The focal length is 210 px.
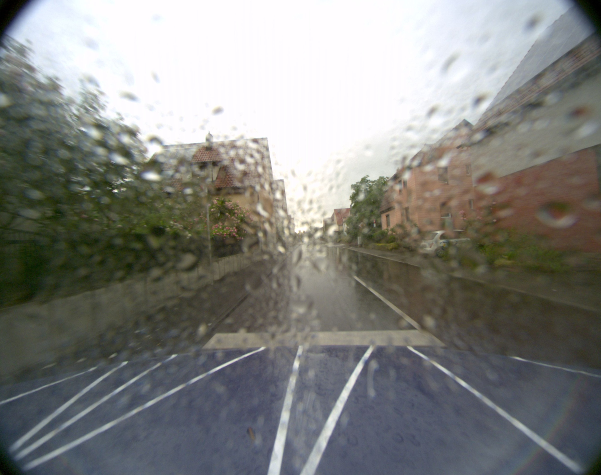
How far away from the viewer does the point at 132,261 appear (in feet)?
13.1

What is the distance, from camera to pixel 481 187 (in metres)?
10.6

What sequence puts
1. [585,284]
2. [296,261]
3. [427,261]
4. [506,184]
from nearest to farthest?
1. [585,284]
2. [506,184]
3. [427,261]
4. [296,261]

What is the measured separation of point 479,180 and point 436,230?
22.1ft

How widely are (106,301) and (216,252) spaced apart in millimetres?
4373

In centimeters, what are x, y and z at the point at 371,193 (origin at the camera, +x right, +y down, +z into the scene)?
(1110, -741, 3369)

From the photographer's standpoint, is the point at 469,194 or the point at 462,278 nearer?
the point at 462,278

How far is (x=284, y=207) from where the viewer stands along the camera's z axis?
101 feet

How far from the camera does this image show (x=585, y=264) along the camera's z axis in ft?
21.9

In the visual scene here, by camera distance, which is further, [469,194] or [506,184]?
[469,194]

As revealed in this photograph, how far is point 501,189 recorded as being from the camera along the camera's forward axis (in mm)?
9500

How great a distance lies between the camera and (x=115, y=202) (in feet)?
12.6

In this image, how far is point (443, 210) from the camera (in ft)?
55.5

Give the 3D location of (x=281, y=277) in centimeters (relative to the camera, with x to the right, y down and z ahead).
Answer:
(-92, 167, 950)

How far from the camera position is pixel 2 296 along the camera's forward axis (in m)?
2.33

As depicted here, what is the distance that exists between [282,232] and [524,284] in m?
21.7

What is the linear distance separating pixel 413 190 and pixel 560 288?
42.9 feet

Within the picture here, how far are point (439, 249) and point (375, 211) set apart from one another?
74.0ft

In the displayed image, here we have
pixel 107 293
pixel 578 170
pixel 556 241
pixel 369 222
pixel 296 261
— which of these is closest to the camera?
pixel 107 293

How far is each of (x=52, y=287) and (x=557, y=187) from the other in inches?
522

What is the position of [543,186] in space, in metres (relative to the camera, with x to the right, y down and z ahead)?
(8.96, -1.97, 7.81)

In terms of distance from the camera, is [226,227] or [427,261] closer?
[226,227]

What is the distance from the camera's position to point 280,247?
2453 centimetres
